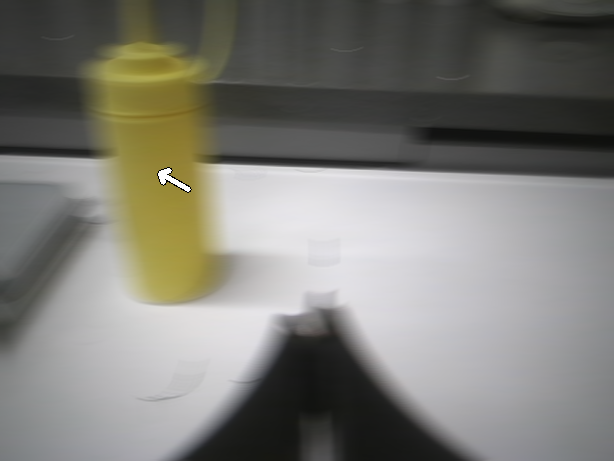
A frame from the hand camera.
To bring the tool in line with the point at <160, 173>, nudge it left.
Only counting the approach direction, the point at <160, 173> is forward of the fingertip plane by 181 millimetres.
